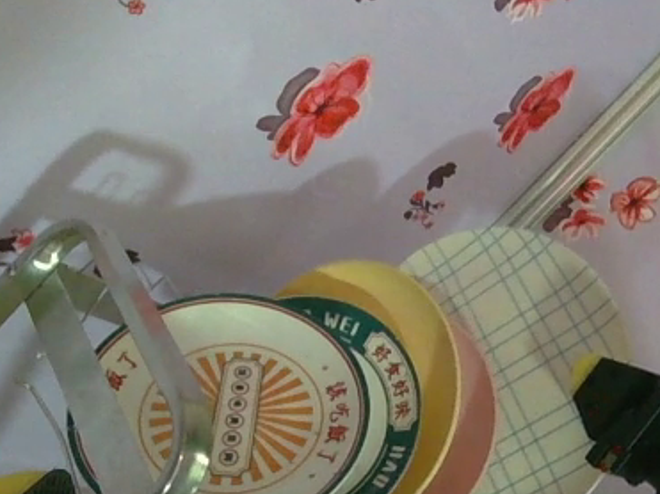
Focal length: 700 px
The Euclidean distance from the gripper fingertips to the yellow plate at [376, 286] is 0.430 meters.
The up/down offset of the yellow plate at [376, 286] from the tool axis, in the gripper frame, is 0.210 meters down.
